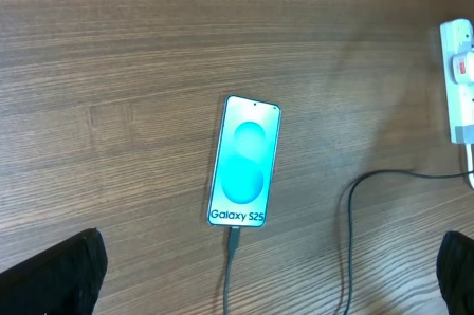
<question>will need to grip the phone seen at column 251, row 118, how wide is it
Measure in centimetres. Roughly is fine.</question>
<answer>Roughly 7 centimetres.</answer>
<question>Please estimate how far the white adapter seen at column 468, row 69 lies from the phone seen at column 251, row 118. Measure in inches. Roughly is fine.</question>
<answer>About 14 inches apart.</answer>
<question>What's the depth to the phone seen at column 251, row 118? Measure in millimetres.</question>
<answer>About 395 millimetres.</answer>
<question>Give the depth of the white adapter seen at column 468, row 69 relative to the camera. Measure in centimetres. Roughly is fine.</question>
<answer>52 centimetres, roughly.</answer>
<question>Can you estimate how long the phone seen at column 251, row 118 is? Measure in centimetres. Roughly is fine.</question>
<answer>I'd put the phone seen at column 251, row 118 at 14 centimetres.</answer>
